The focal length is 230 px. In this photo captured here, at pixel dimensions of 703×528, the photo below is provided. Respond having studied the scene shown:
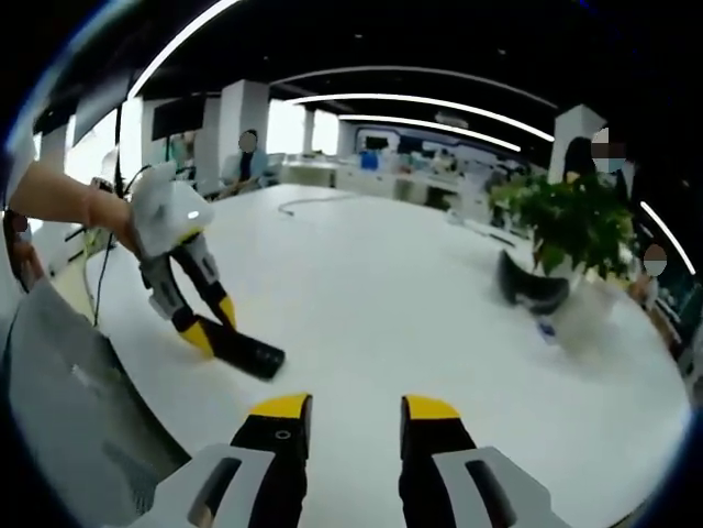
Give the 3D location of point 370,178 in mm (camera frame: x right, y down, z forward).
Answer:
(209, -1243, 2552)

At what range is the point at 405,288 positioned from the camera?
1.306 ft

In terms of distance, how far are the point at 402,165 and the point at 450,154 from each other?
6.943ft

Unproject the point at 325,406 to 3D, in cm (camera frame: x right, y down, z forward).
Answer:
(-2.6, 11.8, 20.2)

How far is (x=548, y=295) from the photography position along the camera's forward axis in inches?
12.92

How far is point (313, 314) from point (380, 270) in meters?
0.181

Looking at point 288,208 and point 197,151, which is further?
point 197,151

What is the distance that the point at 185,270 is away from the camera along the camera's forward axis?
0.221 metres

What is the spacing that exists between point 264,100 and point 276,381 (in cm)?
460.1

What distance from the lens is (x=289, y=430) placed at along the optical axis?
2.78 inches

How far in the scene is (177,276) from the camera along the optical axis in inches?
14.07

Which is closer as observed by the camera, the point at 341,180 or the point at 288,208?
the point at 288,208

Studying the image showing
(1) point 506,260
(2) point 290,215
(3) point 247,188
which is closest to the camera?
(1) point 506,260

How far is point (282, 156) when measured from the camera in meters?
2.419

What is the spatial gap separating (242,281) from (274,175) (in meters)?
2.546

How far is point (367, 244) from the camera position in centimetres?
54.6

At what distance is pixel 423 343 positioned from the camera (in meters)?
0.287

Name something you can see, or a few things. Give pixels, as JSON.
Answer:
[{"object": "potted green plant", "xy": [570, 226]}]
